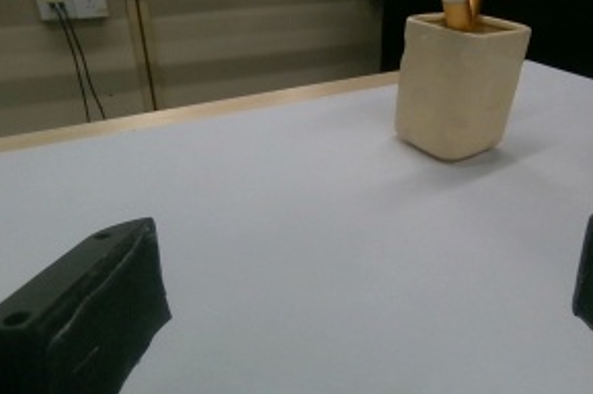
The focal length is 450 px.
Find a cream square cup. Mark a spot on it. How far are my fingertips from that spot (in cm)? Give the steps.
Where the fingertips would meet: at (362, 235), depth ~ 11.4 cm
Cream square cup: at (458, 66), depth ~ 34.2 cm
Forward = object depth - fingertip depth = 34.2 - 11.4 = 22.8 cm
Right of the fingertips ~ 9.3 cm
Down from the fingertips ~ -11.4 cm
Straight-line distance = sqrt(forward**2 + right**2 + down**2) = sqrt(22.8**2 + 9.3**2 + (-11.4)**2) = 27.1 cm
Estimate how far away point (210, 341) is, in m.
0.218
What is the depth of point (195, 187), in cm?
33.8
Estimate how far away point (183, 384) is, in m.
0.197
